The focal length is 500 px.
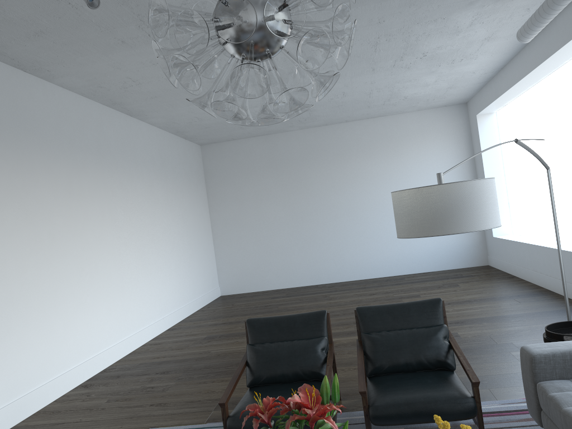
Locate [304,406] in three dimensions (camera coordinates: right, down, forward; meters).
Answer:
(0.05, 0.53, 1.36)

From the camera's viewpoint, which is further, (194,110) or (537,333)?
(194,110)

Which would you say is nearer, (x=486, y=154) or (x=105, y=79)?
(x=105, y=79)

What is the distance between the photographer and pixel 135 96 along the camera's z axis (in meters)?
6.30

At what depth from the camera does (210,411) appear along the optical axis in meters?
3.87

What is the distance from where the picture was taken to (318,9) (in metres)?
1.39

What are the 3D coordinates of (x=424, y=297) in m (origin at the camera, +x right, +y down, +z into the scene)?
(2.06, 1.23, 7.34)

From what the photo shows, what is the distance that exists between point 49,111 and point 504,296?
605 centimetres

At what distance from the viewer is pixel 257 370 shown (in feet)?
11.4

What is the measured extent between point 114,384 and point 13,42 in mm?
3325

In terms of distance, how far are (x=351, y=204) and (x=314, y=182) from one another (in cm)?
88

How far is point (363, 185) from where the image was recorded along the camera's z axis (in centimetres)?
1008

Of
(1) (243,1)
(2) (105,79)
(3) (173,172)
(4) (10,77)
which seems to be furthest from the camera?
(3) (173,172)

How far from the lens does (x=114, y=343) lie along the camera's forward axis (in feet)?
19.5

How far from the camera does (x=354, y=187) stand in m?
10.1

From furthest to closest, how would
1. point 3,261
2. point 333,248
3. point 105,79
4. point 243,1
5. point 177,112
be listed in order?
point 333,248 > point 177,112 > point 105,79 > point 3,261 > point 243,1

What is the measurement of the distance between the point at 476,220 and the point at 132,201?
580 cm

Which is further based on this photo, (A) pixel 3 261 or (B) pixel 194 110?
(B) pixel 194 110

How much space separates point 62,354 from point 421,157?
7454mm

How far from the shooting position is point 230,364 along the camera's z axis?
16.9 feet

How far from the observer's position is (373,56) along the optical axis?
5.98 meters

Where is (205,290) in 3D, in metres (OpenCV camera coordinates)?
(-1.56, 1.47, 9.58)

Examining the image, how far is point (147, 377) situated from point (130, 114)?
153 inches
